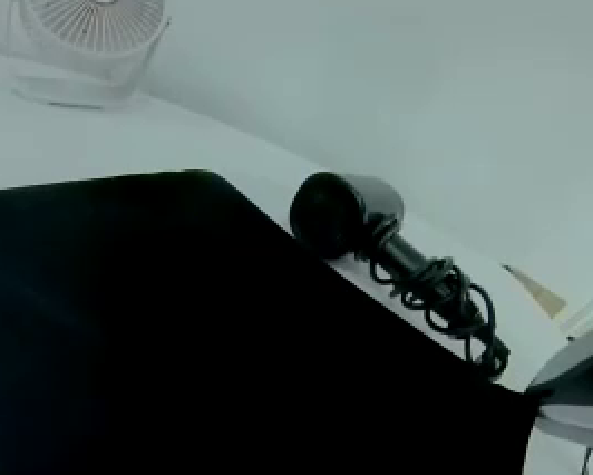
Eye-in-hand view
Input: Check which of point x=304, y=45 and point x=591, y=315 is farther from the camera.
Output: point x=591, y=315
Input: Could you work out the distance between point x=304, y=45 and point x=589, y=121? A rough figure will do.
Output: around 72 cm
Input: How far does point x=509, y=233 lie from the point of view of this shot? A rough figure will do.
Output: around 85 cm
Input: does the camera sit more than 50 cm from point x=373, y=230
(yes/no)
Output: no
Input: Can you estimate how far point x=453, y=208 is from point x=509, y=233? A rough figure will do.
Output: around 24 cm
